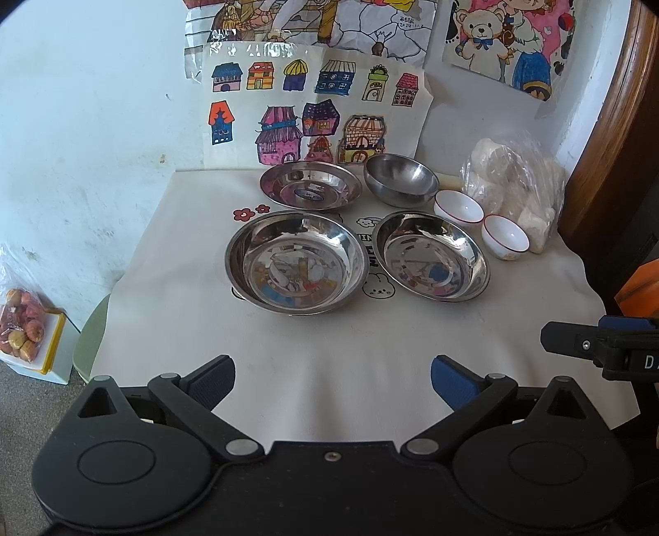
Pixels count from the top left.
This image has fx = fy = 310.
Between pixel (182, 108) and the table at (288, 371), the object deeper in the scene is pixel (182, 108).
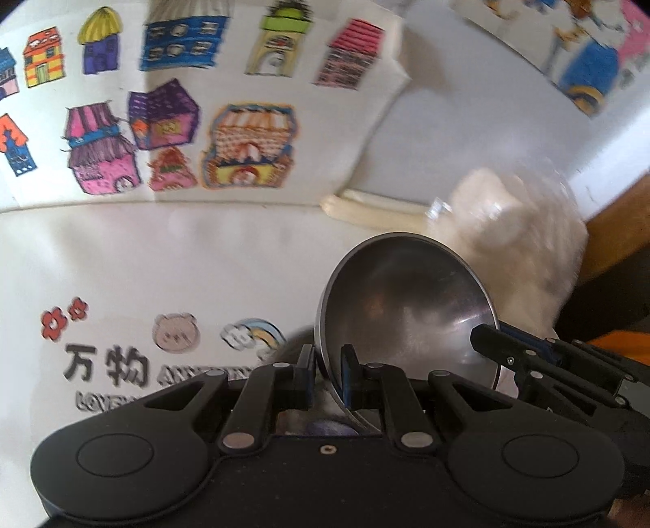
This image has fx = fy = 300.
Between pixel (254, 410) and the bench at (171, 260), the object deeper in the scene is the bench at (171, 260).
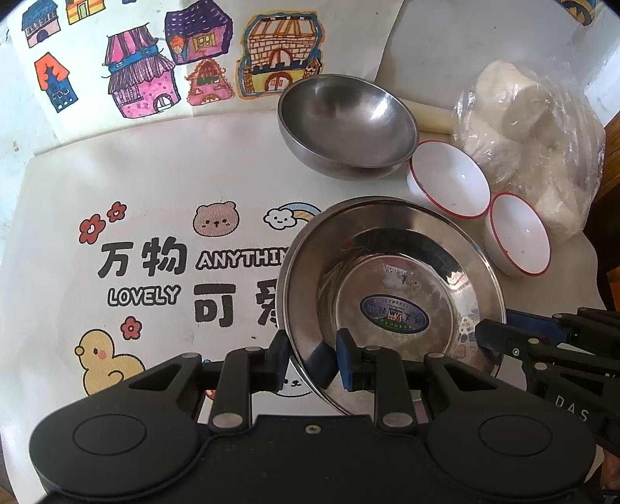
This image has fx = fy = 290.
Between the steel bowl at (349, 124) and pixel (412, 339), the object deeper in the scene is the steel bowl at (349, 124).
